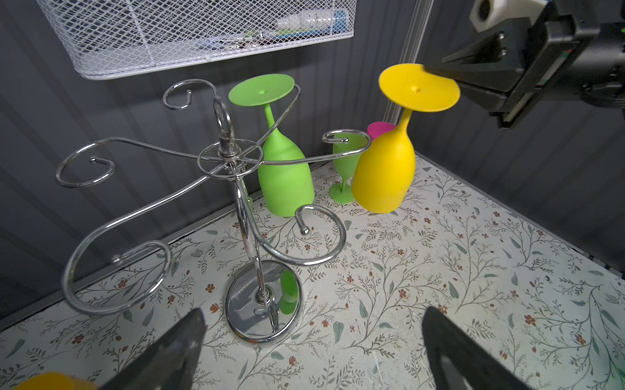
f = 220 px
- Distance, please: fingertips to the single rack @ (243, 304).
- 36.2 centimeters
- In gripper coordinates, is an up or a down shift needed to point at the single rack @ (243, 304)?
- down
